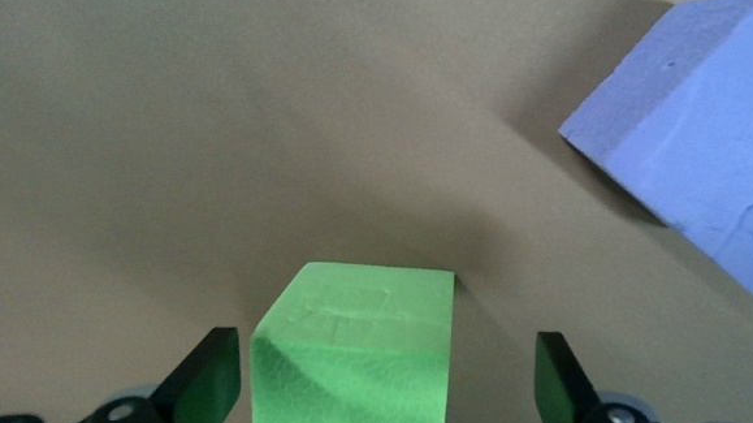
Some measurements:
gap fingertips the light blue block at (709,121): 11.7cm
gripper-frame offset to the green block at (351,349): left 0.9cm, then up 1.3cm, then back 2.3cm
